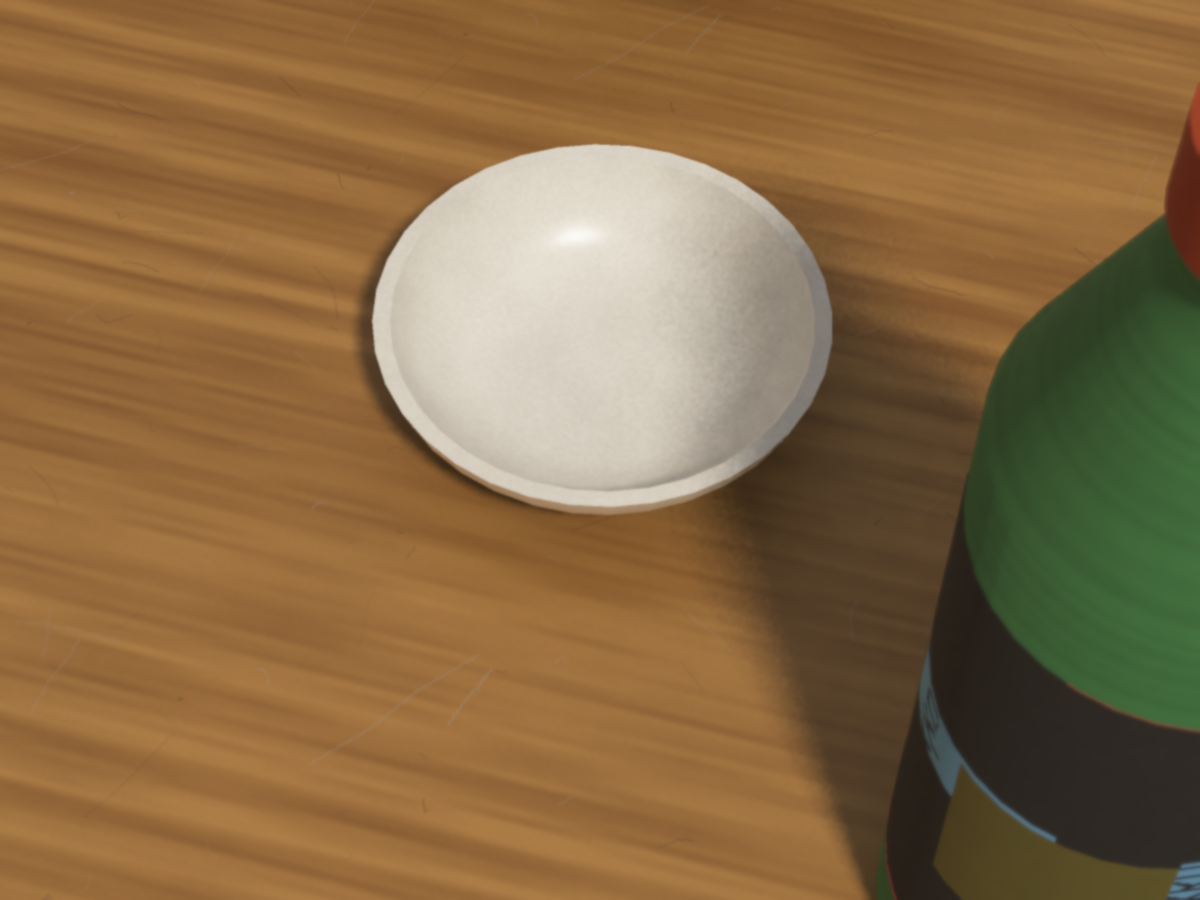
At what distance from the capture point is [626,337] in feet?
1.471

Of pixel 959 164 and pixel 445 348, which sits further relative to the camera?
pixel 959 164

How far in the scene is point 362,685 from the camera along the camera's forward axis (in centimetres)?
41.1

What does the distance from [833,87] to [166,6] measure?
0.135 metres

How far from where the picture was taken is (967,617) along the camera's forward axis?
30.7cm

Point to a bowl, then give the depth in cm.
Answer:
[602, 328], 45.0 cm

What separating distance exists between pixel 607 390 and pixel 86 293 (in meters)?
0.099

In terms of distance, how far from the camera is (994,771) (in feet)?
1.044

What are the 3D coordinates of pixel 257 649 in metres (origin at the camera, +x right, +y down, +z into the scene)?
(-0.057, 0.033, 0.415)

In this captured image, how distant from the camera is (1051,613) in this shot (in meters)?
0.285

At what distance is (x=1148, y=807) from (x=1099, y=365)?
0.064 meters

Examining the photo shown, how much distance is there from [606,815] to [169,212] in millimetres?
150

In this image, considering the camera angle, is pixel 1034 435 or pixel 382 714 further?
pixel 382 714

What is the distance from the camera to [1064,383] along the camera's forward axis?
0.276m

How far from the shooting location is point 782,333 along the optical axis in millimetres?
441

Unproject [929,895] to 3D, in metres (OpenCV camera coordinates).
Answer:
(0.047, 0.064, 0.357)

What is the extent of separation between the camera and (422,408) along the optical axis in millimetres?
425

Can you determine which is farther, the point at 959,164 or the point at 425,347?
the point at 959,164
